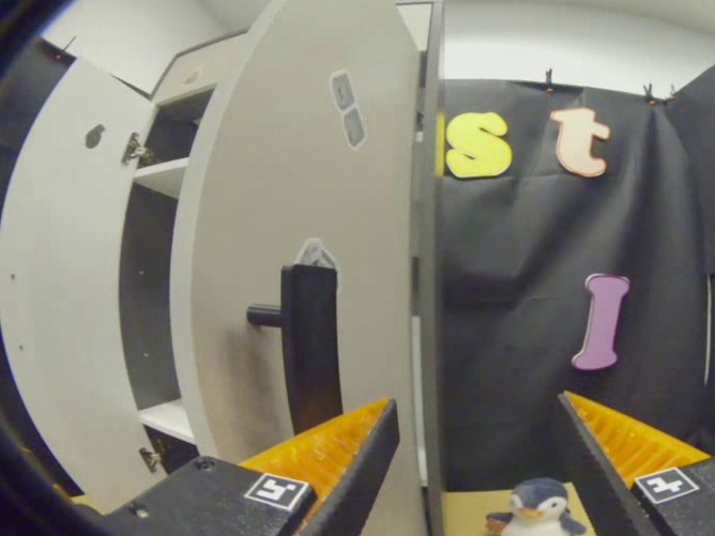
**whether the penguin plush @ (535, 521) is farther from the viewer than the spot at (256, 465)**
yes

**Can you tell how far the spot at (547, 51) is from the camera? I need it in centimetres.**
89.2 centimetres

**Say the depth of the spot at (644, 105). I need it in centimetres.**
71.6 centimetres

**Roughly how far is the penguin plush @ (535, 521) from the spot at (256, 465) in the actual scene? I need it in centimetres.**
60.6 centimetres

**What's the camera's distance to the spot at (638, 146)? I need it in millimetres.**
718 millimetres

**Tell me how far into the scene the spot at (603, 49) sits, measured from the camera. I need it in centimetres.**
80.2 centimetres

